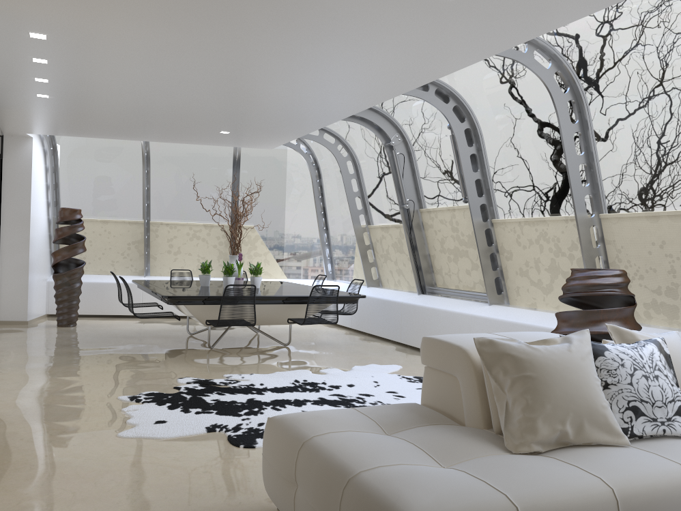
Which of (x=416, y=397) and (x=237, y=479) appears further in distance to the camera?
(x=416, y=397)

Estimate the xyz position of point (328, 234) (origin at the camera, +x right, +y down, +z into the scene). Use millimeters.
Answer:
(-227, -402, 11483)

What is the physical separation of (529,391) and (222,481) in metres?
1.78

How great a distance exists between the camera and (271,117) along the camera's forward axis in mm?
7363

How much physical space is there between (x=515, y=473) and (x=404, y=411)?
2.90 feet

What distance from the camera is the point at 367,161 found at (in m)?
9.46

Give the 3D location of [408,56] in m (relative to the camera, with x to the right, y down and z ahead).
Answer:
(0.55, -1.61, 4.90)

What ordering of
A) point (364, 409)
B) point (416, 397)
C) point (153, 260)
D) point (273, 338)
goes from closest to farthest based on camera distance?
point (364, 409) → point (416, 397) → point (273, 338) → point (153, 260)

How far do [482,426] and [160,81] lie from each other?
15.1 ft

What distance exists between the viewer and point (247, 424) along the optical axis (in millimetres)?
4436

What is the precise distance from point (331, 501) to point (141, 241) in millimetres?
9370

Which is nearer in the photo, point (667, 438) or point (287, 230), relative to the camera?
point (667, 438)

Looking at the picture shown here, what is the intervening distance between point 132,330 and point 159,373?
3254 mm

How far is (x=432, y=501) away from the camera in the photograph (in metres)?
2.02

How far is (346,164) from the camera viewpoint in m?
10.1

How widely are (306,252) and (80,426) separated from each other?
7.50m

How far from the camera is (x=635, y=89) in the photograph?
16.7 feet

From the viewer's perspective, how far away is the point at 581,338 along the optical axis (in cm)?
292

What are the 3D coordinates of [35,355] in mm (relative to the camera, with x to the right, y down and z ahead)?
(-3468, 1139, 6863)

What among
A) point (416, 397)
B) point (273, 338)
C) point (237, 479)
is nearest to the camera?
point (237, 479)

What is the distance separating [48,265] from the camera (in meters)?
10.4

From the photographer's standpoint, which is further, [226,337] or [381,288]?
[381,288]

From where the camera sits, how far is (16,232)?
30.6 feet
